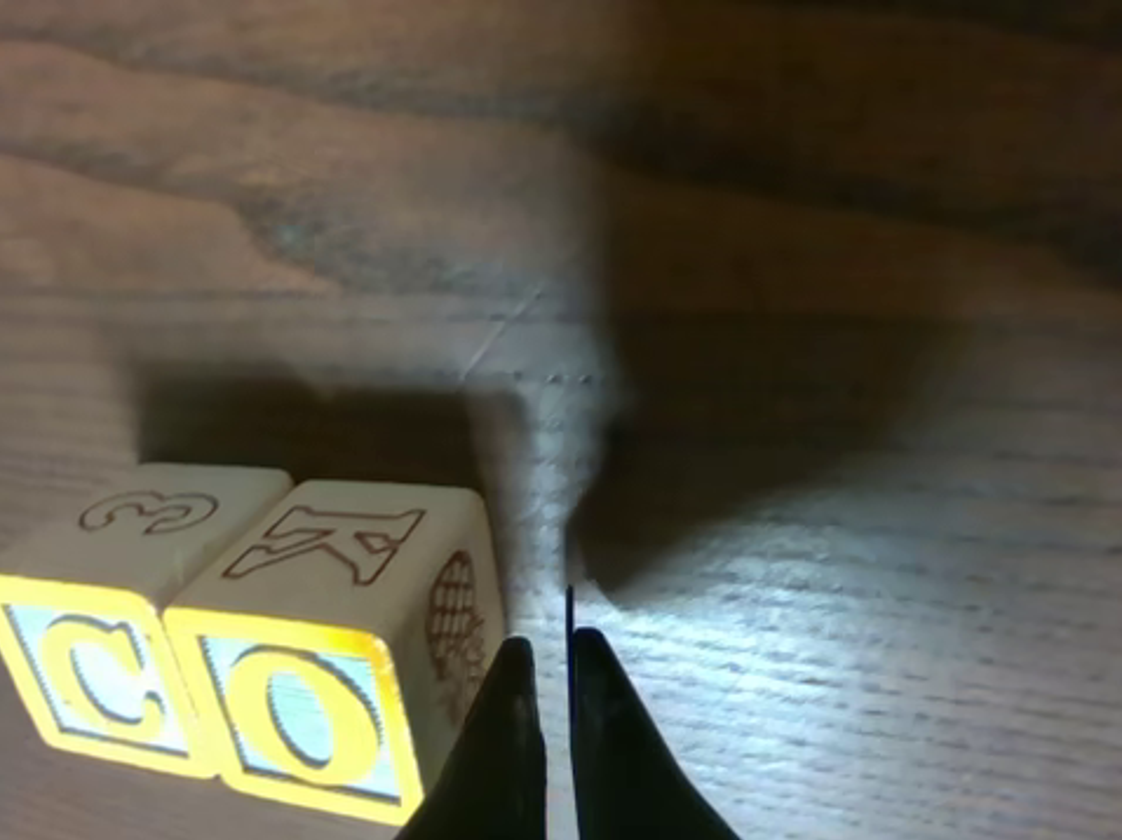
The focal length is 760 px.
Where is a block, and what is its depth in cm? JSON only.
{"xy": [78, 587], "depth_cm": 9.1}
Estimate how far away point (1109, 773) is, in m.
0.094
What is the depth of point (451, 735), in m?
0.096
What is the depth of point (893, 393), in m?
0.083
